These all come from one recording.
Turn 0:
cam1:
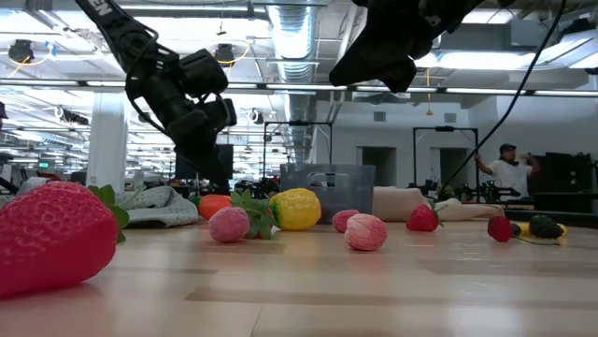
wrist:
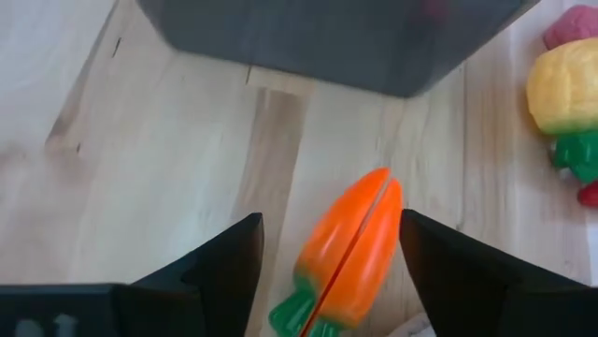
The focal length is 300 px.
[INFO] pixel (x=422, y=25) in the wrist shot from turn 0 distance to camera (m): 0.126
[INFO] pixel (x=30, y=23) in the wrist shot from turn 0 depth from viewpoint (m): 0.180
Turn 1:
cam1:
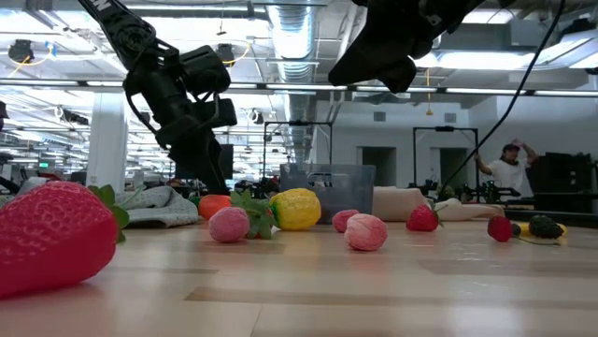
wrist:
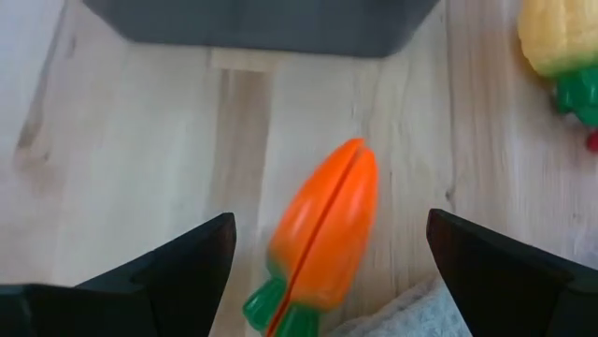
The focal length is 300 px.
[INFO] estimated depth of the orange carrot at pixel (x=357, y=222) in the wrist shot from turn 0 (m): 0.132
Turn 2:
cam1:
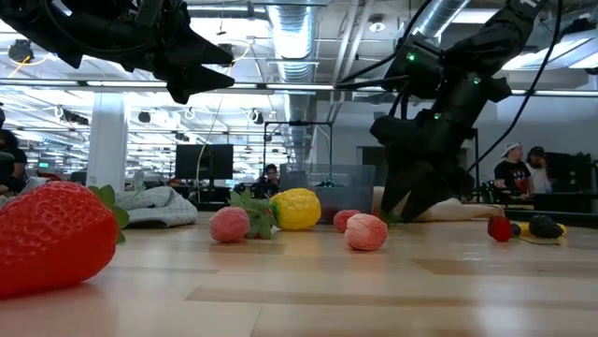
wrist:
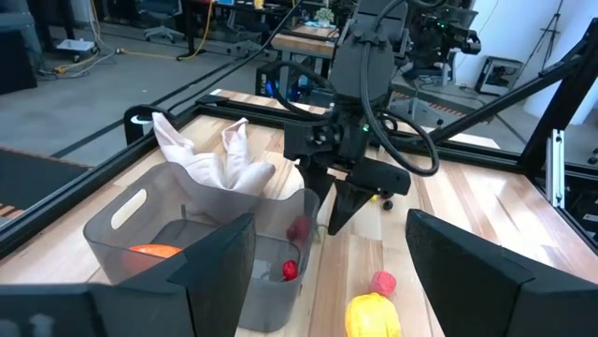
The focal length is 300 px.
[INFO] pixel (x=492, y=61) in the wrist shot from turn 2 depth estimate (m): 4.432
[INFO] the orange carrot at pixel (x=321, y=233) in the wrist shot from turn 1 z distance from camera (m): 0.118
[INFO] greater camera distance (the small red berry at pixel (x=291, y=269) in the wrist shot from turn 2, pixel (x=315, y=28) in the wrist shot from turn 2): pixel (x=315, y=28) in the wrist shot from turn 2
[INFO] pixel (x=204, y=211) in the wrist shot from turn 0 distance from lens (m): 0.159
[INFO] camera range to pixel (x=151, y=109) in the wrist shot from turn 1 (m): 0.167
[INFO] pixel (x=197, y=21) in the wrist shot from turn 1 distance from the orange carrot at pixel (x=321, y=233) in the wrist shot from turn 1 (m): 0.118
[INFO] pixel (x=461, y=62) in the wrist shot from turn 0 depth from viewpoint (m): 0.152
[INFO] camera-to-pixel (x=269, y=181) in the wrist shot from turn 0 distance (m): 0.168
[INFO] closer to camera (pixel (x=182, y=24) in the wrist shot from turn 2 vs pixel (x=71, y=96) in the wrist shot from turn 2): pixel (x=71, y=96) in the wrist shot from turn 2
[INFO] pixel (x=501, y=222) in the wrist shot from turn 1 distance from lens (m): 0.155
